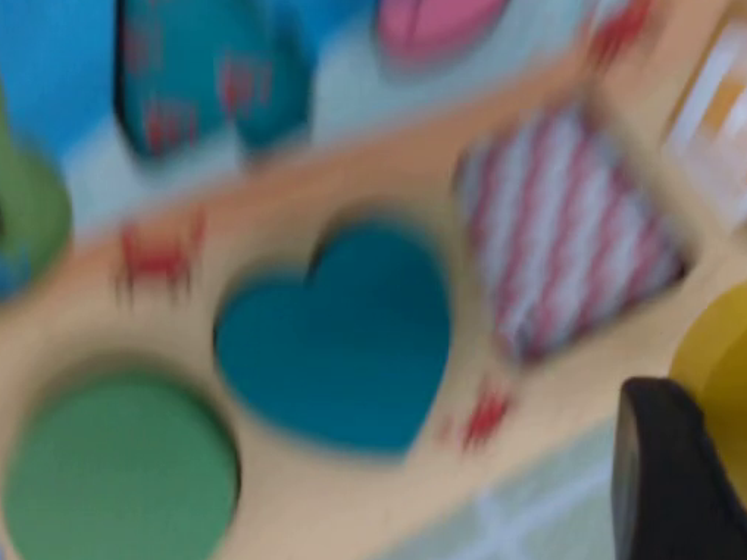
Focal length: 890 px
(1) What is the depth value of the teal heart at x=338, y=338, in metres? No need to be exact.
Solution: 0.16
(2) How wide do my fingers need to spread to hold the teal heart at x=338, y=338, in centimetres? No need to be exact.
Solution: 4
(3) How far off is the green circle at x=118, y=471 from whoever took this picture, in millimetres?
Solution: 154
